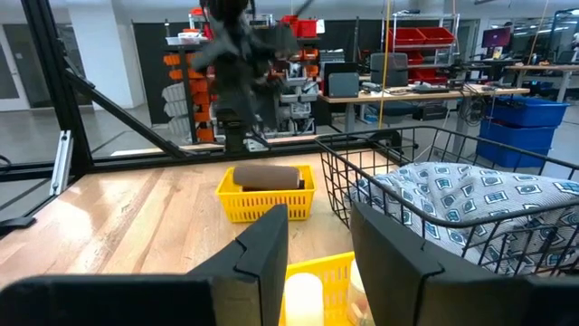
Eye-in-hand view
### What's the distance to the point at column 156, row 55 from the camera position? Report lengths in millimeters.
about 3586 mm

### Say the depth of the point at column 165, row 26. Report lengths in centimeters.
about 353.7 cm

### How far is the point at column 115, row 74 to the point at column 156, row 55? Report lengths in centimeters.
about 81.2 cm

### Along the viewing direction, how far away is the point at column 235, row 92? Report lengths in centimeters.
about 38.2 cm

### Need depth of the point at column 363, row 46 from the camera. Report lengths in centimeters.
about 396.2 cm

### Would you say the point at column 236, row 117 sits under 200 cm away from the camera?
yep

